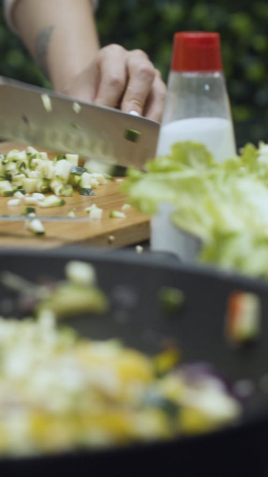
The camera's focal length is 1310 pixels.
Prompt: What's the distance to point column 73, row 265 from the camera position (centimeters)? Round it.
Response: 82 cm

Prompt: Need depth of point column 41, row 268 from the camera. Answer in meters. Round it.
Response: 0.82 m

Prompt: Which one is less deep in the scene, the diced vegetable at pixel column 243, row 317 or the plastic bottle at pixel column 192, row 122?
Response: The diced vegetable

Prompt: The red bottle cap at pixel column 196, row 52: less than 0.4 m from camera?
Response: No

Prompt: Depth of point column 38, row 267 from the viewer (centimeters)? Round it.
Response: 82 cm

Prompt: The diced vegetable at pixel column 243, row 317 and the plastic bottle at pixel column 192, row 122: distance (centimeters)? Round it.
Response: 38 cm

